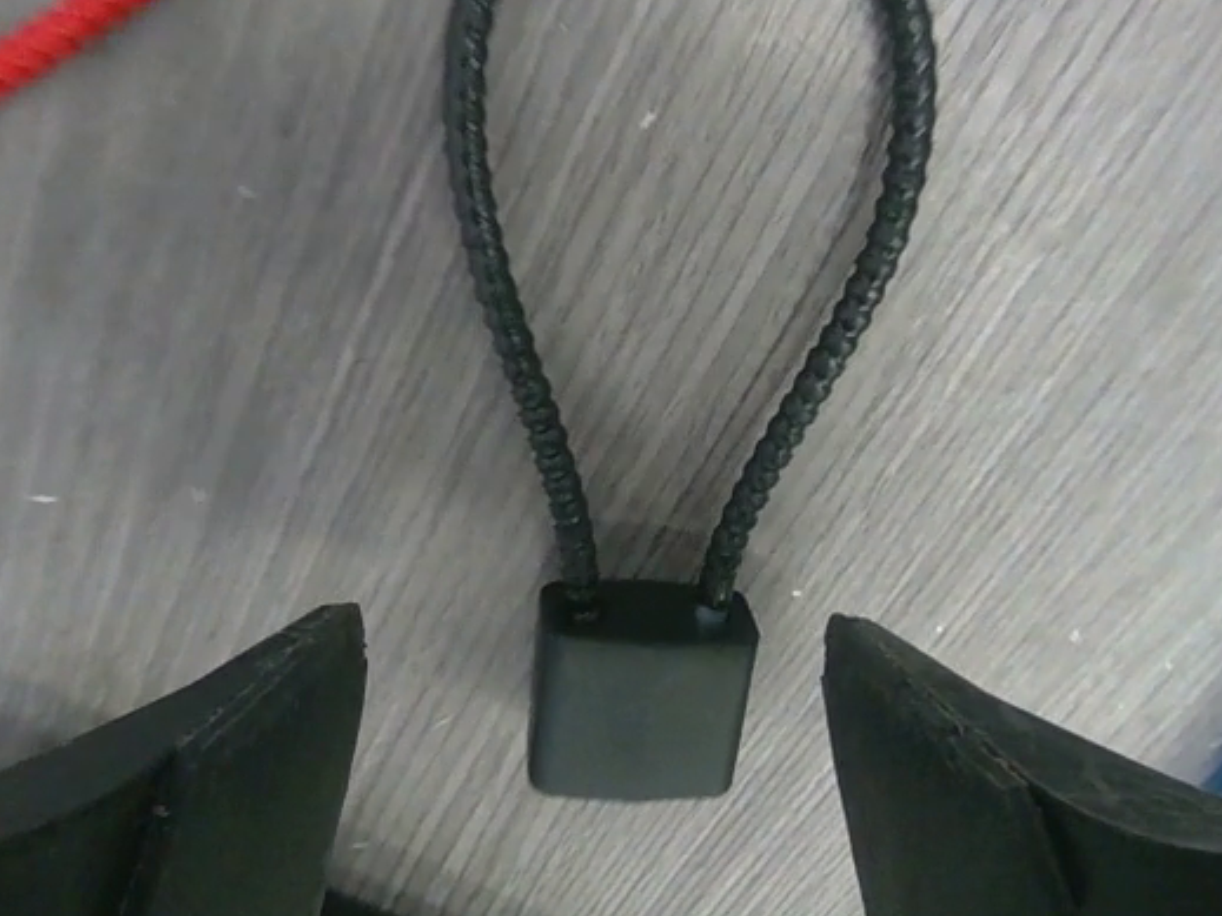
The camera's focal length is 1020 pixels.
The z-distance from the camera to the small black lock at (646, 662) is 15.2 cm.
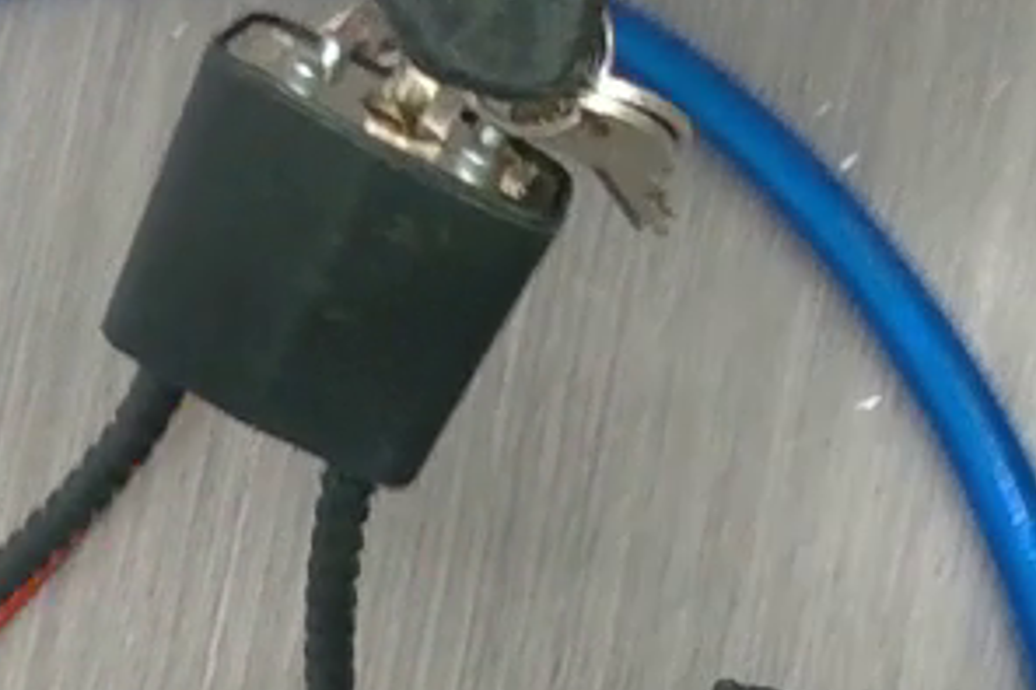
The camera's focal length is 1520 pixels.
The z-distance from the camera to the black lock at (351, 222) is 12.5 cm.
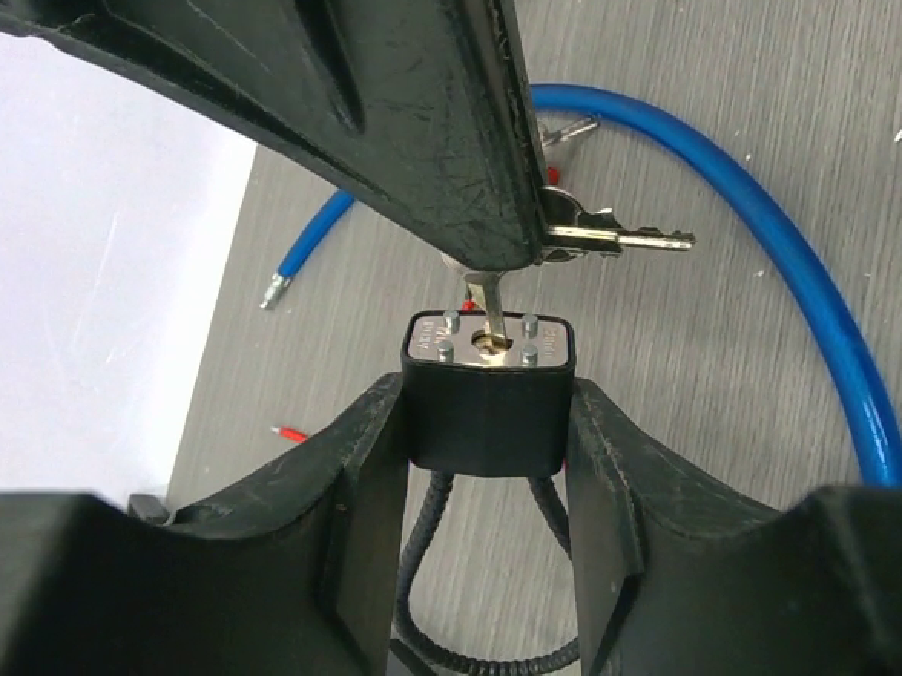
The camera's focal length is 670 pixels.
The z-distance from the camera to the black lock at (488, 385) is 12.5 cm.
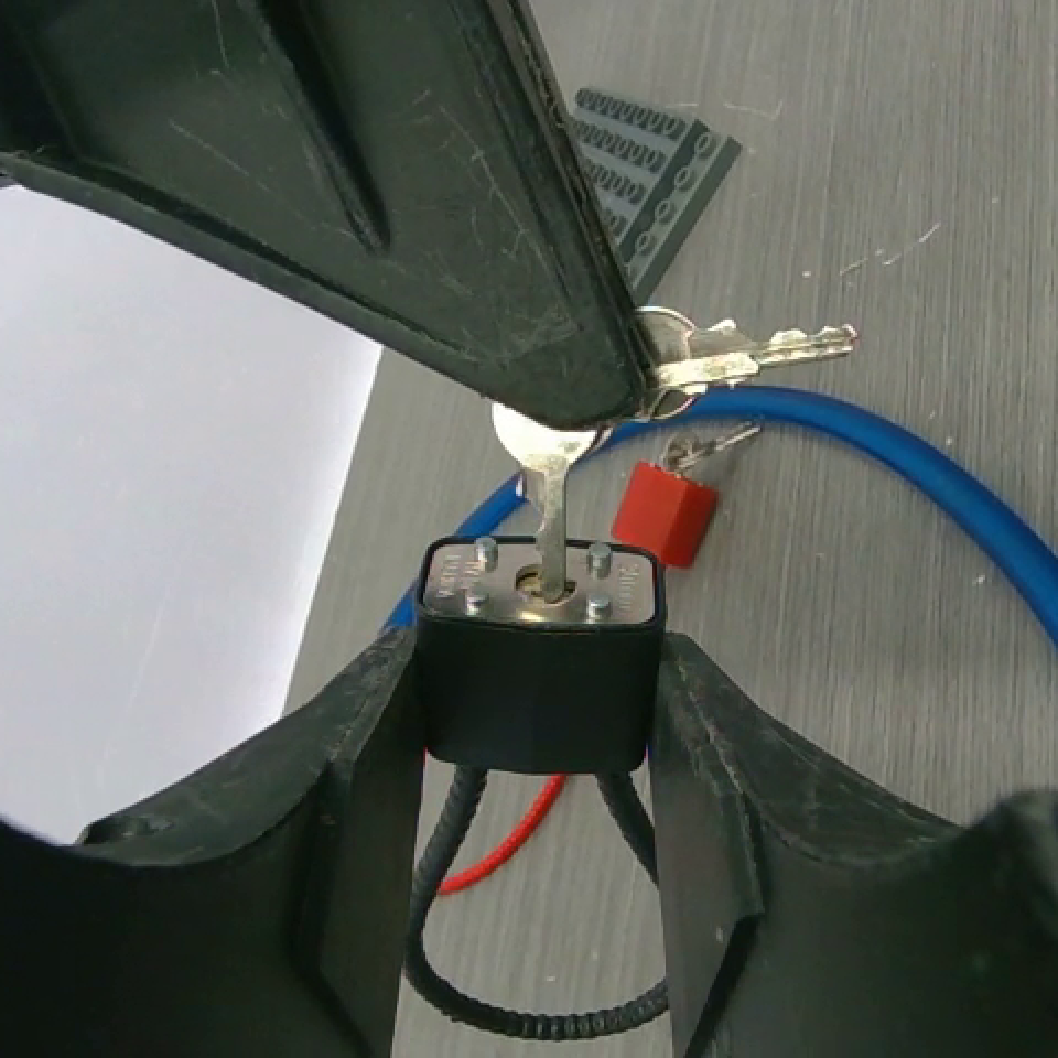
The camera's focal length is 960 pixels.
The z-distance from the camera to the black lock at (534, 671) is 12.6 cm.
